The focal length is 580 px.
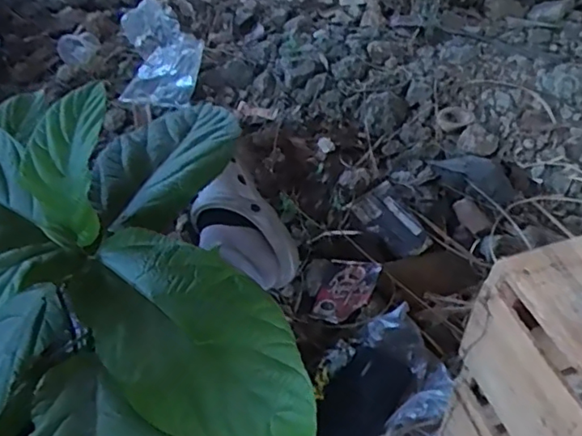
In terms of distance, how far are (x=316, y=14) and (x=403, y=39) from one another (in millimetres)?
222

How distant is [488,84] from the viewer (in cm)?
116.6

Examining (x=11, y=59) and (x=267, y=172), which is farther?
(x=11, y=59)

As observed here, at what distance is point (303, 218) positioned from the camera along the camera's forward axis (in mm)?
941

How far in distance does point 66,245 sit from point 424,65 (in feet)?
3.090

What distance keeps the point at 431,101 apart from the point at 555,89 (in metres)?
0.246

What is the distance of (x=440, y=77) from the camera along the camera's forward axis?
1.172 metres

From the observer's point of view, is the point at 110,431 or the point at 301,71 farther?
the point at 301,71

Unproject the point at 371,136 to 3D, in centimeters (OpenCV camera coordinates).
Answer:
(15.1, -15.2, 107.9)

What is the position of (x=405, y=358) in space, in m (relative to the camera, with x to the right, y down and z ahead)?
(0.148, 0.180, 0.755)

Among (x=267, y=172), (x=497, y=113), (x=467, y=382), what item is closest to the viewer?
(x=467, y=382)

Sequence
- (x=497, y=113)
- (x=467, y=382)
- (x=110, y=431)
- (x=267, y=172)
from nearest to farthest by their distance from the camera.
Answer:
(x=110, y=431)
(x=467, y=382)
(x=267, y=172)
(x=497, y=113)

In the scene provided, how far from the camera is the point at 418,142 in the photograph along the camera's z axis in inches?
42.28

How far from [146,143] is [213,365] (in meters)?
0.251

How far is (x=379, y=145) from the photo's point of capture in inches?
42.07

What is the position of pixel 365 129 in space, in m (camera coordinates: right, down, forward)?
(0.140, -0.168, 1.091)

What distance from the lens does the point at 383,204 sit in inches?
37.76

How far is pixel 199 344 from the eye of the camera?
409mm

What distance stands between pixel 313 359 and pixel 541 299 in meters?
0.423

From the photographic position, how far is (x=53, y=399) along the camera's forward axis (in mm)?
427

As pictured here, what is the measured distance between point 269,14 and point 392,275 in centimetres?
76.3

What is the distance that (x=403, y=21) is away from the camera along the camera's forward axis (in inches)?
51.81

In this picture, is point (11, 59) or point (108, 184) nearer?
point (108, 184)
